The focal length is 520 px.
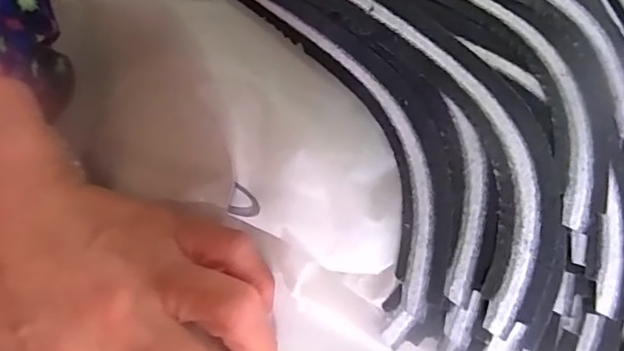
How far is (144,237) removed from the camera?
0.194m

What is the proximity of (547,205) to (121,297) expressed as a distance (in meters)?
0.137

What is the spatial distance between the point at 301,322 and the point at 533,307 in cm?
8.6

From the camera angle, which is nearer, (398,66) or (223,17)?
(398,66)

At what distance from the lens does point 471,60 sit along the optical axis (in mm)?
167

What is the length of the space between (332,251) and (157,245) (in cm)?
6.3

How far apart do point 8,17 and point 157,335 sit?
152 millimetres

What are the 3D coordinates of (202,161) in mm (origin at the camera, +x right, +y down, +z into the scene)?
(-41, -6, 202)

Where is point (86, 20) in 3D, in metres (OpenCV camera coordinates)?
(-0.108, -0.075, 0.254)

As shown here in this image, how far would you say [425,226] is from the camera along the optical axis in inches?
6.65

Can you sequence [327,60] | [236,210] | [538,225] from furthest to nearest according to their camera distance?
[327,60] > [236,210] > [538,225]

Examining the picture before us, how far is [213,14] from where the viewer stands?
0.214m

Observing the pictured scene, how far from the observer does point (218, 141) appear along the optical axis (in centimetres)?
19.6

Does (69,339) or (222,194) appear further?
(222,194)

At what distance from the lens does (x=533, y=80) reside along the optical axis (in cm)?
16.2

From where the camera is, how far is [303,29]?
0.198 meters

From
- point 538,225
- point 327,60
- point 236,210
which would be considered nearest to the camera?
point 538,225

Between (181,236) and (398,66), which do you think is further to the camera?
(181,236)

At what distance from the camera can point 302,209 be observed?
0.578ft

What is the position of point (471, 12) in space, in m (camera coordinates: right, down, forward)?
(0.056, -0.058, 0.174)

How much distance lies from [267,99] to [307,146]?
2.3 centimetres

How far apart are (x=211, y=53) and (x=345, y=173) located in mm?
72

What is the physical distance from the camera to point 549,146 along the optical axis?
15.6cm
